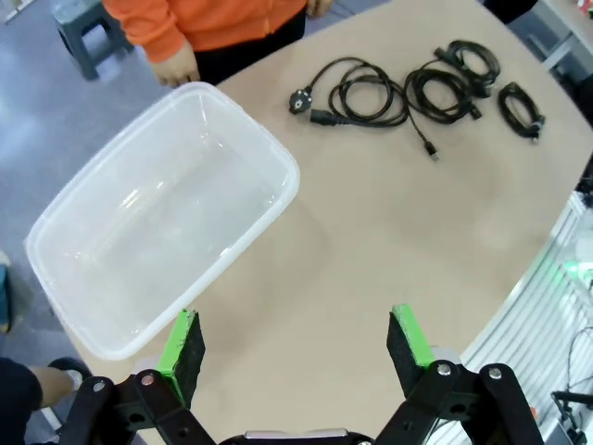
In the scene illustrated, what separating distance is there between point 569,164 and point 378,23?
0.54m

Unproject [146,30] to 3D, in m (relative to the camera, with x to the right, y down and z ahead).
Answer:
(-0.255, -0.343, 0.470)

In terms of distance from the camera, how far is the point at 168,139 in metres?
0.44

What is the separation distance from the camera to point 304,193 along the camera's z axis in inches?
19.78

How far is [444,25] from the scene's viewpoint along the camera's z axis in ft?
2.07

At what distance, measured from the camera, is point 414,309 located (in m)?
0.48

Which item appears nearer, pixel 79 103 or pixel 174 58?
pixel 174 58

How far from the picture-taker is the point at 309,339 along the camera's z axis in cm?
45.4

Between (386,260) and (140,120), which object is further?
(386,260)

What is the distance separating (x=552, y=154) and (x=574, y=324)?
0.47m

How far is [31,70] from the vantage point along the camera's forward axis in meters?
1.51

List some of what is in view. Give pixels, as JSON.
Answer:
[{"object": "clear box", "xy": [270, 149]}]

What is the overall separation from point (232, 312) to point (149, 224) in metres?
0.17

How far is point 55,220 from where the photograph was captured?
1.160ft

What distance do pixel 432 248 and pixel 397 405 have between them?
24.9 cm

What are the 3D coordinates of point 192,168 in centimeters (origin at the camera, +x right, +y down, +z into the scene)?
(-15.5, -9.1, 48.6)

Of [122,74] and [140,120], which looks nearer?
[140,120]

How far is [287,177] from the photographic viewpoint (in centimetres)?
39.8
